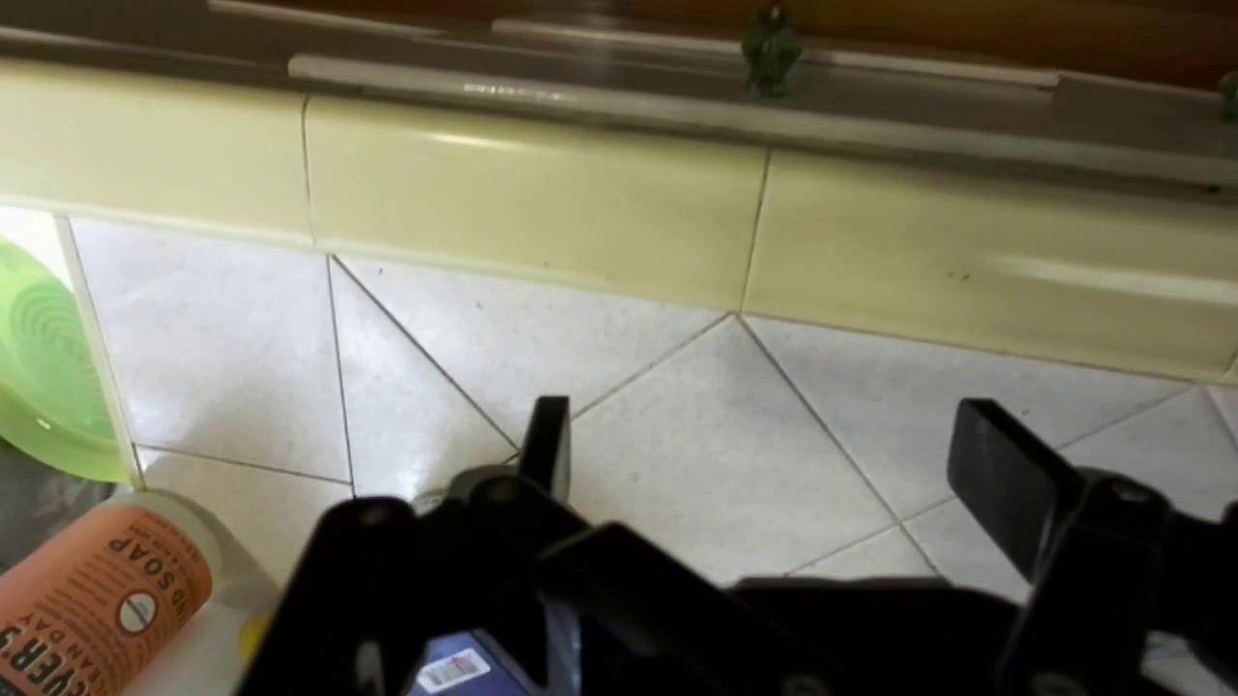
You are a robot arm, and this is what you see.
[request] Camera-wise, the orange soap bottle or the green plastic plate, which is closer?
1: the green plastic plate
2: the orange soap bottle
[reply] 2
